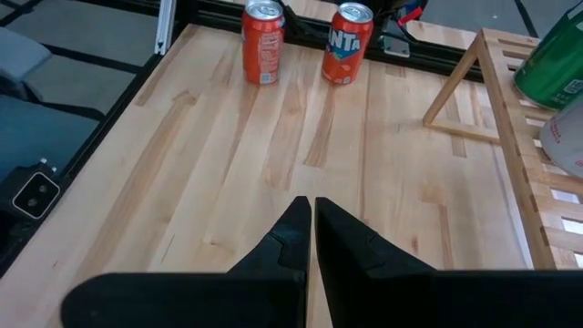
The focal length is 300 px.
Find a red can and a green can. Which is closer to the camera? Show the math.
Red can: pixel (351, 30), depth: about 44.2 cm
Green can: pixel (549, 73), depth: about 26.5 cm
Depths: 26.5 < 44.2
Closer to the camera: green can
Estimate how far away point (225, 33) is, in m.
0.593
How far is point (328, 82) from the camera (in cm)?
53.5
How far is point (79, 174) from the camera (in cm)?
38.6
